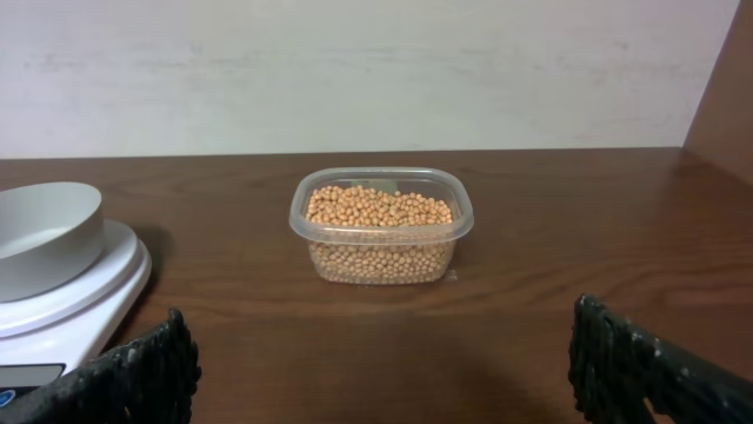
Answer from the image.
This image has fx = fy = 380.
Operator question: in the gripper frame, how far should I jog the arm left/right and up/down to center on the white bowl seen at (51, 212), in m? It's 0.297 metres left and 0.075 metres down in the gripper's frame.
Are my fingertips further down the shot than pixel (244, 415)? No.
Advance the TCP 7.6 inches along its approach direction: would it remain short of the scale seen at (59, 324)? no
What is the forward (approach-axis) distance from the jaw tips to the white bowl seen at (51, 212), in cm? About 24.1 centimetres, forward only.
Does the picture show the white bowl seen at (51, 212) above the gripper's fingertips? Yes.
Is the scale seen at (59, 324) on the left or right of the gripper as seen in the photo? It's left for the scale seen at (59, 324).
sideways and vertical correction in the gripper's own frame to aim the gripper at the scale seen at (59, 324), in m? To center the scale seen at (59, 324) on the tool axis, the gripper moves 0.236 metres left and 0.125 metres down.
